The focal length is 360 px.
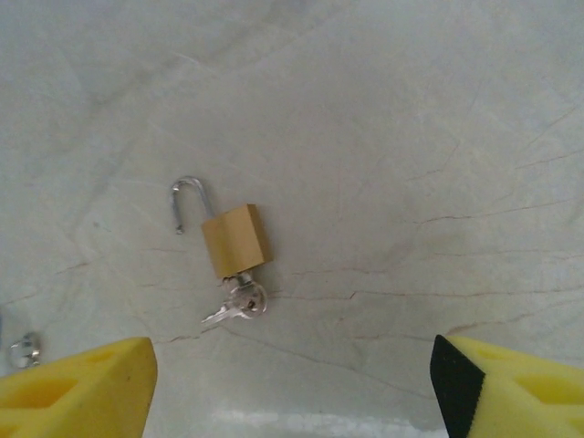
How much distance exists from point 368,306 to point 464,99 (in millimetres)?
80

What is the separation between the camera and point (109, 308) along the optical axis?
0.177 metres

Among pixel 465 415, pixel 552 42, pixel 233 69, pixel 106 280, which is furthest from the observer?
pixel 106 280

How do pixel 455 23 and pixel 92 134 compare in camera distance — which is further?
pixel 92 134

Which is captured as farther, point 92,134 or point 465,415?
point 92,134

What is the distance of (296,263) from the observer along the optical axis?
5.65 inches

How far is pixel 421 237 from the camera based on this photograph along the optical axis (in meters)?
0.127

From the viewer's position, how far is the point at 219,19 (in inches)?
6.08

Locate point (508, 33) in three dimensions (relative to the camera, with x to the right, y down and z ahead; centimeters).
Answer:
(7.3, -6.2, 11.7)

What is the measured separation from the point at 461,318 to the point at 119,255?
152mm

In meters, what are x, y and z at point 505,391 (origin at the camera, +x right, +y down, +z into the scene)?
(0.038, 0.030, 0.062)

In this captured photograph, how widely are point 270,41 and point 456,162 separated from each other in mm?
88

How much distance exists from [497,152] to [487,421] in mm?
86

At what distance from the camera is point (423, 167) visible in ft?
0.415

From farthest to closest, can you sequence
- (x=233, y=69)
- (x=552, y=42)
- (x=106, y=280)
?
(x=106, y=280) > (x=233, y=69) > (x=552, y=42)

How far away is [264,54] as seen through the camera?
147 millimetres

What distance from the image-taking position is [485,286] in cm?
12.0

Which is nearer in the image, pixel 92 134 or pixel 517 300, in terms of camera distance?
pixel 517 300

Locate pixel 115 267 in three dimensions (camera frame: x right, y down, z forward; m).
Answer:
(-0.085, 0.023, 0.176)

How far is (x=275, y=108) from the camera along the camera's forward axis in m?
0.146

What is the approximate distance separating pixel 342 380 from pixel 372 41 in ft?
0.422

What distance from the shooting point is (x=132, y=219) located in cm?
17.2

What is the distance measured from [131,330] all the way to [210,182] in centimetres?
8.3
